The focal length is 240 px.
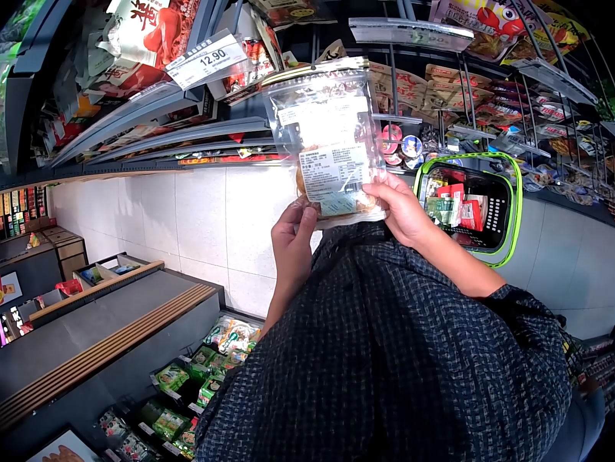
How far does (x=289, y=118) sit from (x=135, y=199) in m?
2.591

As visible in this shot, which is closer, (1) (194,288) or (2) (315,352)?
(2) (315,352)

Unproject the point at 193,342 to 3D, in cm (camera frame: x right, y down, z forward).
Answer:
(-84.9, 83.1, 148.1)

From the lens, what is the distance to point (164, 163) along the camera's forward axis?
1.471 m

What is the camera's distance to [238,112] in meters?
0.495

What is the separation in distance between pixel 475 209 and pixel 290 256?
1.159 metres

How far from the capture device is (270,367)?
0.849 feet

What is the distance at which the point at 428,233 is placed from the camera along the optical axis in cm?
30.4

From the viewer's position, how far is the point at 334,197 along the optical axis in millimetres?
335

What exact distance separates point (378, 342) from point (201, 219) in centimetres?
190.4

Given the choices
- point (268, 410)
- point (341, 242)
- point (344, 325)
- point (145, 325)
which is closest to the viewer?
point (268, 410)

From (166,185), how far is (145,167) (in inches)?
25.06

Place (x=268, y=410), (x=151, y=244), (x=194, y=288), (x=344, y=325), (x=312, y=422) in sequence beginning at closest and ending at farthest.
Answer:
(x=312, y=422), (x=268, y=410), (x=344, y=325), (x=194, y=288), (x=151, y=244)

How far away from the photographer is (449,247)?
0.302 m

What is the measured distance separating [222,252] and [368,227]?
1.639 m

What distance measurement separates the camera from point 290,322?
0.308 meters

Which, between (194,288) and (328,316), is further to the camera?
(194,288)

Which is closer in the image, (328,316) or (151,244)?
(328,316)

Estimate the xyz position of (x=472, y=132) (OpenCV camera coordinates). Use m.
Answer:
(0.322, -0.193, 0.349)

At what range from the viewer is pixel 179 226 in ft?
6.353

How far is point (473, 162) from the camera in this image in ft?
3.408

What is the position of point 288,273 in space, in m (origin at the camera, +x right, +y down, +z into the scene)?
(-0.029, 0.065, 0.356)

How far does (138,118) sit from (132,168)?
41.98 inches
